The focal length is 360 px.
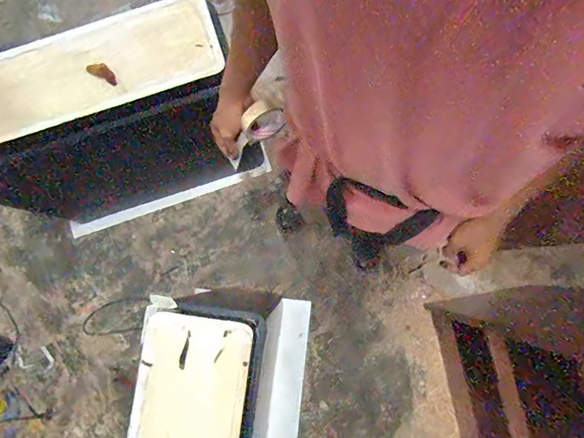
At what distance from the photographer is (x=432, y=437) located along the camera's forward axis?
1.278 m

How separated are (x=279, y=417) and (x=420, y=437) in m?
0.500

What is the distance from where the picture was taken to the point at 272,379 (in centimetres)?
130.4

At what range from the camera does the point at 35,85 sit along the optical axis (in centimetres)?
77.9

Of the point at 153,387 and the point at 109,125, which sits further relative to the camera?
the point at 109,125

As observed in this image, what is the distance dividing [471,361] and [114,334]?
47.46 inches

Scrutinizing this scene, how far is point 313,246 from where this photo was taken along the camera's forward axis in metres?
1.416

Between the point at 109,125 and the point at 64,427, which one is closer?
the point at 109,125

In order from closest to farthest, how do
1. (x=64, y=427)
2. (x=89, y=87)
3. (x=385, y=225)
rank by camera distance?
(x=385, y=225) → (x=89, y=87) → (x=64, y=427)

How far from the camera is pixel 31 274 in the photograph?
138.7cm

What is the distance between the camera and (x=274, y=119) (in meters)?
0.684

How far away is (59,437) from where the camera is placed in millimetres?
1312

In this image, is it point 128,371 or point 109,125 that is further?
point 128,371

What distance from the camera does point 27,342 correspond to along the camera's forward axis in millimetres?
1353

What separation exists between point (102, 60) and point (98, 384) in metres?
1.158

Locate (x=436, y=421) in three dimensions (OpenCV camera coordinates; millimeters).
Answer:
(512, 715, 1290)

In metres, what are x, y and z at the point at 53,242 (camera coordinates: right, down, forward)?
(-0.930, 0.093, 1.423)

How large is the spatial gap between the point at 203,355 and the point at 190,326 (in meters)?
0.060

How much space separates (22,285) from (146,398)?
101.9 cm

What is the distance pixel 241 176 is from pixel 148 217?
0.395 metres

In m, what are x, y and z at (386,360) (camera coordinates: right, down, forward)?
(0.348, 0.522, 1.345)

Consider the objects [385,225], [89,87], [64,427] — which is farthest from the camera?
[64,427]

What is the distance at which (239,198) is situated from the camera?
1.451m
